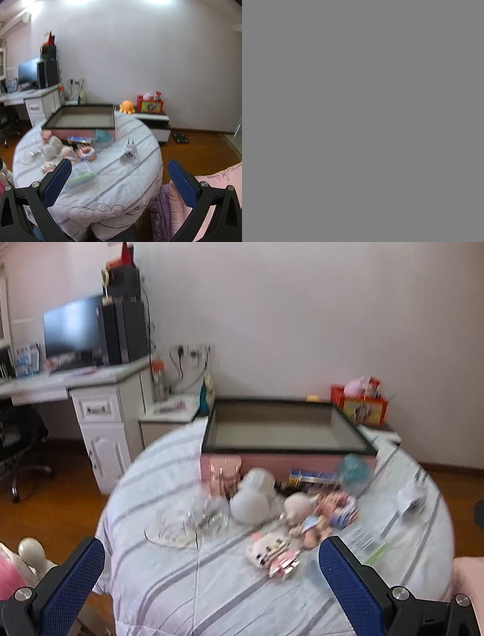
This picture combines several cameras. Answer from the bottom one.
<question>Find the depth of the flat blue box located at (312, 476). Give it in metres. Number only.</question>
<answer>0.352</answer>
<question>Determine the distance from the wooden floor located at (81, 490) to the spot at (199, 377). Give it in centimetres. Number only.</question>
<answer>106.2</answer>
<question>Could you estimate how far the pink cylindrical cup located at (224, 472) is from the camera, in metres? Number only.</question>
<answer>0.337</answer>
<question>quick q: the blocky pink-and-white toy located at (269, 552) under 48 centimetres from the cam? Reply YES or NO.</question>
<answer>YES</answer>
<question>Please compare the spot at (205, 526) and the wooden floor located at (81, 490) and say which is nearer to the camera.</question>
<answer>spot at (205, 526)</answer>
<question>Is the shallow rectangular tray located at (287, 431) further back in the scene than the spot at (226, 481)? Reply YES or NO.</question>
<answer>YES</answer>
